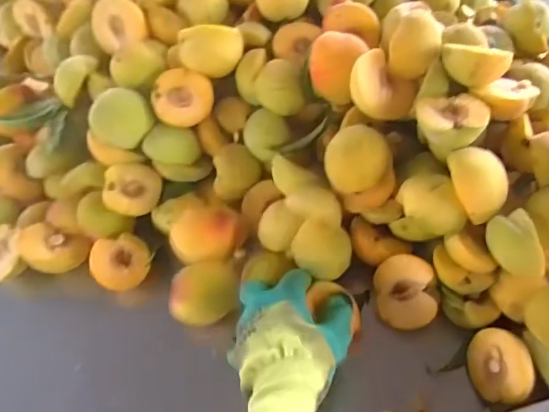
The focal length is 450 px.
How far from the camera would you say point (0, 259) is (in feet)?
1.752

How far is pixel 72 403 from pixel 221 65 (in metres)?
0.460

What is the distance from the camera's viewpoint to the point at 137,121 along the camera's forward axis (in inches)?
20.75

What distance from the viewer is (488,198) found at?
1.216 feet

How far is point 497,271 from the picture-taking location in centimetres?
38.7

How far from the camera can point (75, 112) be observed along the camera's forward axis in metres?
0.581

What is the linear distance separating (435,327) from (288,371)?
16.0cm

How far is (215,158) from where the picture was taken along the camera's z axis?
517mm

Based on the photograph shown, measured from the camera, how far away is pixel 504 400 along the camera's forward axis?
1.170ft

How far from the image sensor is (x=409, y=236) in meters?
0.429

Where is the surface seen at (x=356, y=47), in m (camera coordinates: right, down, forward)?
(0.085, -0.160, 0.462)

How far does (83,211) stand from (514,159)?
1.496 feet

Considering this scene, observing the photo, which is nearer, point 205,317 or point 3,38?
point 205,317

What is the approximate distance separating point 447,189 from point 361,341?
178 mm

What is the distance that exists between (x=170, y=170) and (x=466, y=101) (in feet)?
1.057

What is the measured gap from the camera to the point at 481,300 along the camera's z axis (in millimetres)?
396

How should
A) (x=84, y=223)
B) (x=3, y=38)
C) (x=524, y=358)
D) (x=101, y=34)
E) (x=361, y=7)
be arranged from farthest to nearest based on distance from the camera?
(x=3, y=38), (x=101, y=34), (x=84, y=223), (x=361, y=7), (x=524, y=358)

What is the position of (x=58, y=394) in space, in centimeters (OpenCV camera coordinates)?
(-26.9, 24.0, 61.1)

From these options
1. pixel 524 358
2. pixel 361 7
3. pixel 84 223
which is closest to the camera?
pixel 524 358

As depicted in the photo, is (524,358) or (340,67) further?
(340,67)

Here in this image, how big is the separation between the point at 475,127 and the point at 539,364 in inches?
8.31

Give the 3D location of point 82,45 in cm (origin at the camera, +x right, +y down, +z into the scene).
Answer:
(-23.2, -19.8, 61.6)

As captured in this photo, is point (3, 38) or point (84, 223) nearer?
point (84, 223)
